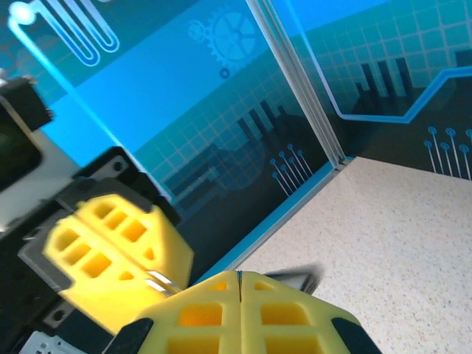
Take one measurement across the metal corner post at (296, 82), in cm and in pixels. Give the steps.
True span: about 5.5 cm
Edge pixels: (290, 86), (307, 77)
Span in pixels = sqrt((307 - 290)^2 + (86 - 77)^2) = 19 px
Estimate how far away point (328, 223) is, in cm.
74.3
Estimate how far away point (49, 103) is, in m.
0.623
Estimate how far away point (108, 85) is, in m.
0.661
